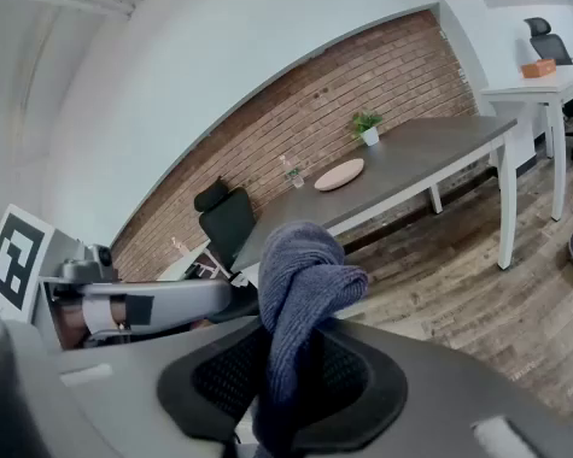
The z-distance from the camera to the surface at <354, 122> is 1.054 m.
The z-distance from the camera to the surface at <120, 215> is 1.476 m.
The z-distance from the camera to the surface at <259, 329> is 0.094 m.
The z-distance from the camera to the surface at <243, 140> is 1.187 m.
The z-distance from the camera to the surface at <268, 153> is 1.216 m.
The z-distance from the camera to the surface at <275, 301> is 0.094 m.
